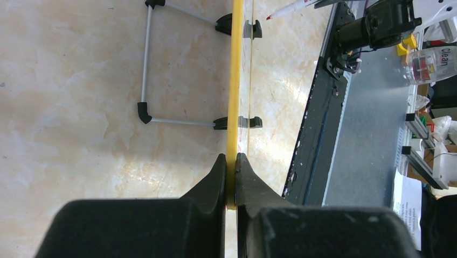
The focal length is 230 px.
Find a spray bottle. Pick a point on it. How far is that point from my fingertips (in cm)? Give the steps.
Where the fingertips would meet: pixel (232, 159), depth ≈ 14.9 cm
Spray bottle: pixel (431, 61), depth ≈ 75.5 cm
Forward = object depth − fingertip depth = 75.5 − 14.9 = 60.6 cm
Right of the fingertips ≈ 65.5 cm
Down from the fingertips ≈ -24.2 cm
Distance = √(forward² + right² + down²) = √(60.6² + 65.5² + (-24.2)²) = 92.5 cm
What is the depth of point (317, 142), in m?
0.491
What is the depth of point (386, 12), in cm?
43.0
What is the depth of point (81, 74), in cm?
23.9
